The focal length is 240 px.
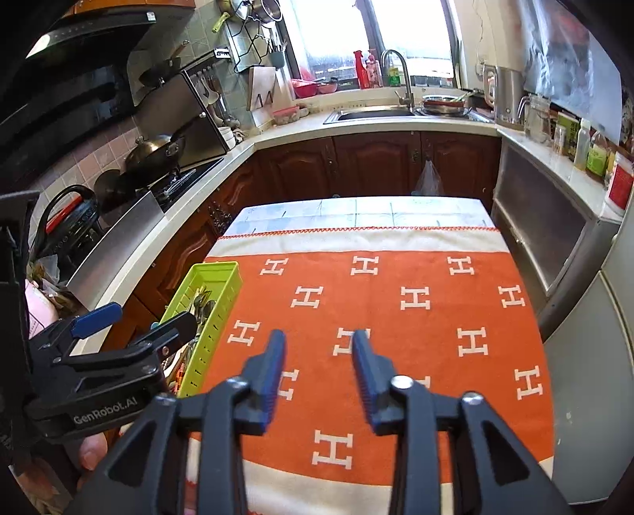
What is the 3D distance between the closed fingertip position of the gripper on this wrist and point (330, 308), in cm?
24.5

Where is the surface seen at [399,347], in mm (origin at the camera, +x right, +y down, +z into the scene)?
(110, 100, 303)

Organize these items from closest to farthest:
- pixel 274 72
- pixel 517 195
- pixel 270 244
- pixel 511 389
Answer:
pixel 511 389 < pixel 270 244 < pixel 517 195 < pixel 274 72

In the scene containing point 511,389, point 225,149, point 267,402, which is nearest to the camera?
point 267,402

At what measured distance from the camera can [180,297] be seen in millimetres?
414

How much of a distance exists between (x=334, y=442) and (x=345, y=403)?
52mm

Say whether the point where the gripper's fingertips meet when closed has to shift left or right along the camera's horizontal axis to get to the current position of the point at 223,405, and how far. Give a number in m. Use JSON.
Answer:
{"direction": "left", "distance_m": 0.031}

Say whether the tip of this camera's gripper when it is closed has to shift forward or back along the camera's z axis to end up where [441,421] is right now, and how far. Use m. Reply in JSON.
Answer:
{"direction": "back", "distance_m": 0.067}

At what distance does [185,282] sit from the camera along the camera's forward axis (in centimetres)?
42.9

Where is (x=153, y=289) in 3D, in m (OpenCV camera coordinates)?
(-0.413, 0.041, 0.509)

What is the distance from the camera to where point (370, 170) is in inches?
37.87

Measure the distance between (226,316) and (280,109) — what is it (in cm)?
130.1

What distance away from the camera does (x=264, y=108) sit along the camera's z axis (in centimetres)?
107.2

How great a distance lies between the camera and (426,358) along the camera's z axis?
0.282m

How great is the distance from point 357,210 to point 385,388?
1.698 ft

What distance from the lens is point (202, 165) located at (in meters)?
0.869

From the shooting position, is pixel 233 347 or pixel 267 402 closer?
pixel 267 402

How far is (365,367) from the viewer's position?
8.9cm

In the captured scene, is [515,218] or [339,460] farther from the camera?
[515,218]

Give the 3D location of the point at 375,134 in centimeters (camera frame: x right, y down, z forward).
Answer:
(23.2, -55.7, 84.4)

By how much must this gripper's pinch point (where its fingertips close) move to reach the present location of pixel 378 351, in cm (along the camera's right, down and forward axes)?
(8.0, 6.9, 17.7)

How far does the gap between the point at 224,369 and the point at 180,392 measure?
83 millimetres

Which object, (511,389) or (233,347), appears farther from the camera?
(233,347)

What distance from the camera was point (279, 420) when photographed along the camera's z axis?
0.866 ft

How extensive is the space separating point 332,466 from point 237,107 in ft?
4.467

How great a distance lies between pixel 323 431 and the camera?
0.803ft

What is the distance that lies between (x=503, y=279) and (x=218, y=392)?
0.439m
